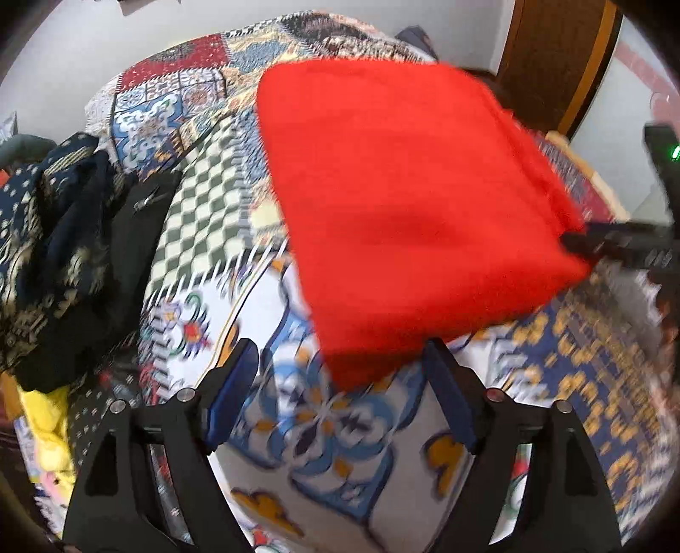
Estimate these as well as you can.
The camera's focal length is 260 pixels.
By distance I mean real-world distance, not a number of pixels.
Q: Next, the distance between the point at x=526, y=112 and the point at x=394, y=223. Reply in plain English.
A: ~1978 mm
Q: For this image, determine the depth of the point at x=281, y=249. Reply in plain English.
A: 164 mm or so.
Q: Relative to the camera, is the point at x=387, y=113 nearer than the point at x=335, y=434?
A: No.
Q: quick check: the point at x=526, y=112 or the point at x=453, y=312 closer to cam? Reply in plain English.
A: The nearer one is the point at x=453, y=312.
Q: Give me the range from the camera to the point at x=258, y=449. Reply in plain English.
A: The depth is 101 mm.
